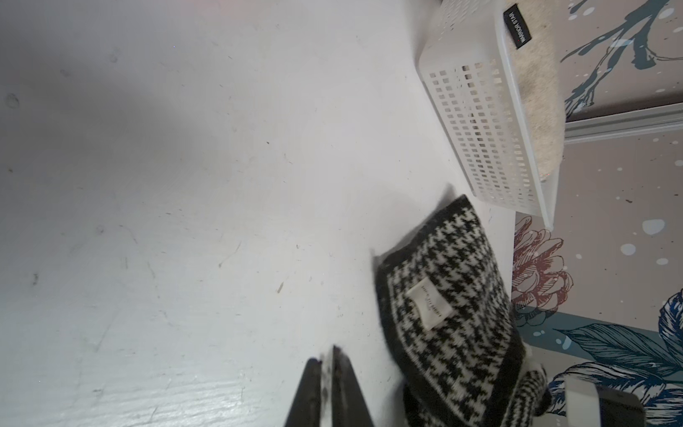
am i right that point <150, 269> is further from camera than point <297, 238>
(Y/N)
N
